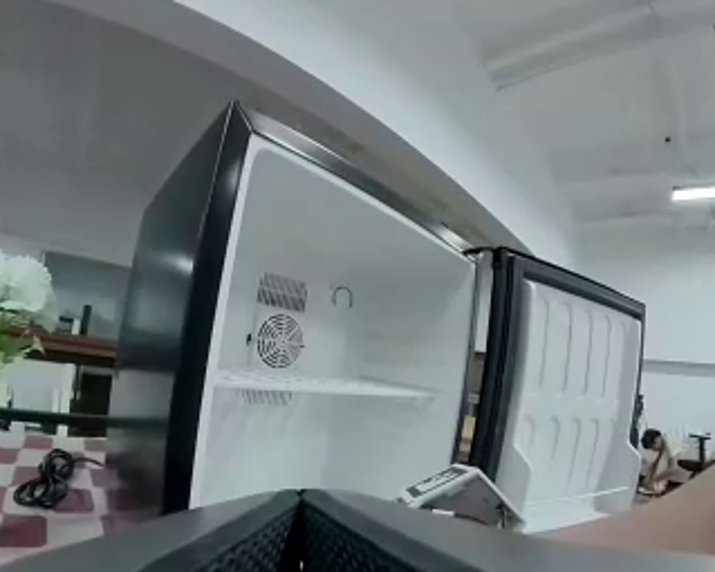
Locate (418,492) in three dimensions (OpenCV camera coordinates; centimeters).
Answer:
(5.5, 16.9, 25.3)

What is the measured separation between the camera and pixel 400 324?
21.90 inches

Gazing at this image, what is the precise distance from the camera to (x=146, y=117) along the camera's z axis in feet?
8.38

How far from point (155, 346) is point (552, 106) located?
3720mm

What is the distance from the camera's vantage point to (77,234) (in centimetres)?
364.8

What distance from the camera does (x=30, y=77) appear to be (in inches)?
70.41

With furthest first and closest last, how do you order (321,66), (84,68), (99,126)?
(99,126) → (84,68) → (321,66)

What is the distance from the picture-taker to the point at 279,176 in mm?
295

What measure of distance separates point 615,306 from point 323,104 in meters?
1.42

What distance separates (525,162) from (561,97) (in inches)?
26.71

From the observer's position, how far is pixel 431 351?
506mm

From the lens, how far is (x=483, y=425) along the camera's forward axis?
43.3 centimetres

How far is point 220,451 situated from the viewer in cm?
41.2

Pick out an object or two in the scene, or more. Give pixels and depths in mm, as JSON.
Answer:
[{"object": "fridge", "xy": [330, 355], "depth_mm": 562}]

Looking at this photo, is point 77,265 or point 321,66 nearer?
point 321,66

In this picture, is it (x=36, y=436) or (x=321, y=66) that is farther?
(x=321, y=66)

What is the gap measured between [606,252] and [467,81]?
3.09 meters

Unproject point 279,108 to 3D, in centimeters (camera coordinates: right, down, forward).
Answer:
(-60.8, -148.5, 263.6)
